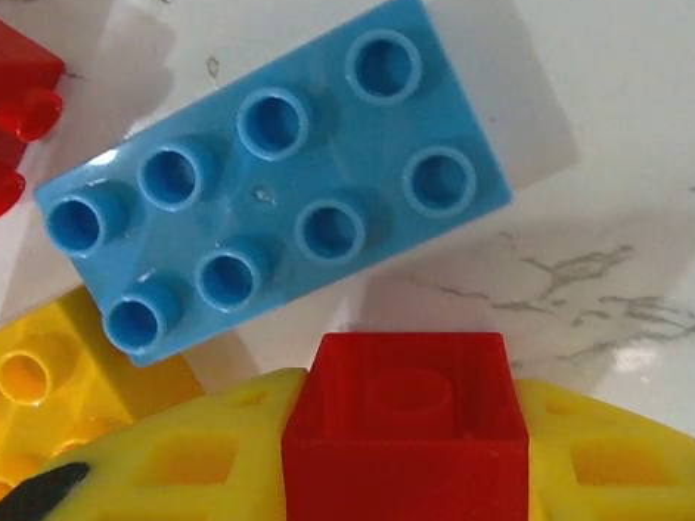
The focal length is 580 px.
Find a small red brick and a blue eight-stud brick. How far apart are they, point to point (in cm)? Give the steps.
Small red brick: pixel (405, 433), depth ≈ 7.3 cm
Blue eight-stud brick: pixel (279, 171), depth ≈ 7.8 cm
Offset in the image plane ≈ 3.7 cm
Depth offset = 7.8 − 7.3 = 0.5 cm
Straight-line distance = √(offset in the image plane² + depth offset²) = √(3.7² + 0.5²) = 3.7 cm
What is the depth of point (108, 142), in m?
0.102
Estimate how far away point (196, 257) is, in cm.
8.2
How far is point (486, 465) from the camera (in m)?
0.067
